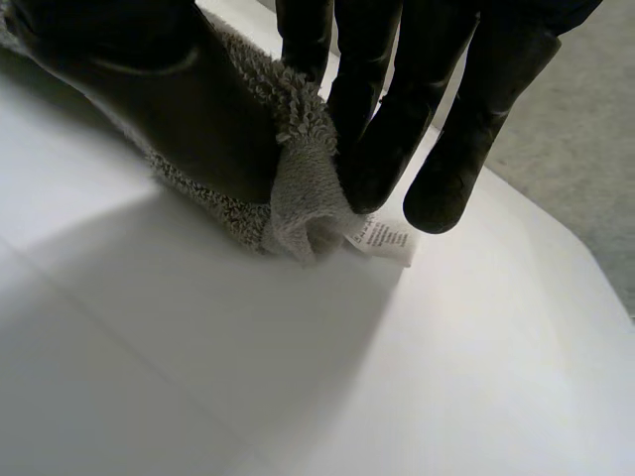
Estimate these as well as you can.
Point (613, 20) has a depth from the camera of 448 mm.
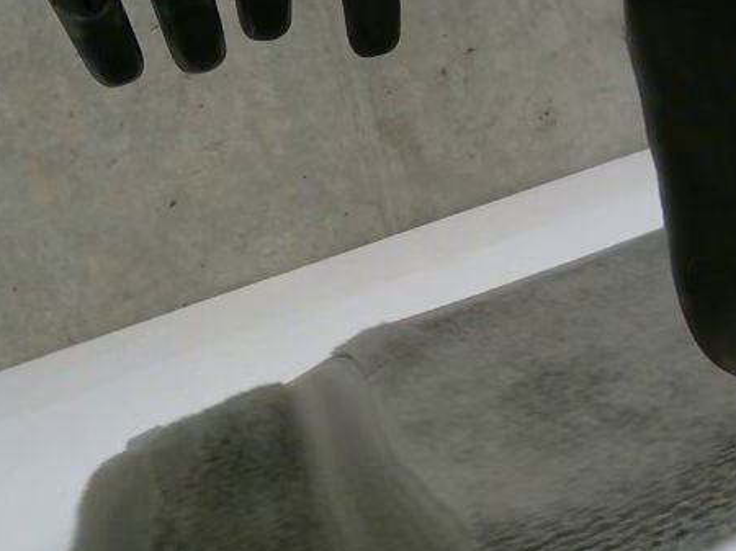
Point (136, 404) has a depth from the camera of 406 mm.
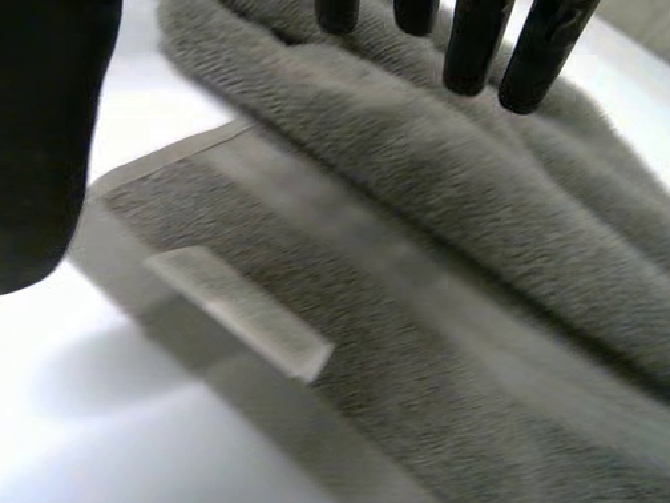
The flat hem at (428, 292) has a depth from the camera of 233 mm.
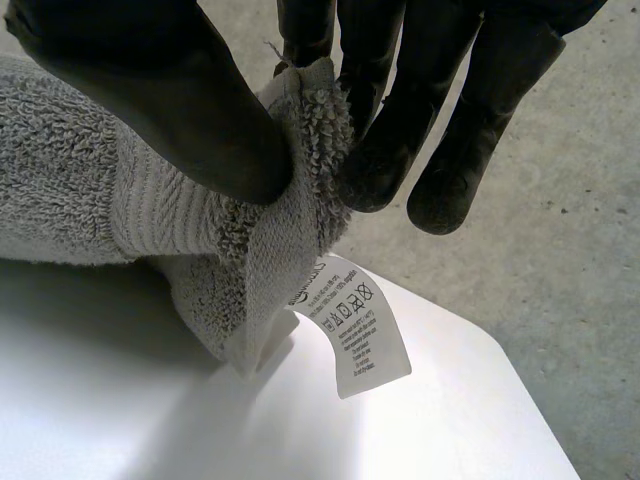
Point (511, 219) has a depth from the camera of 574 mm.
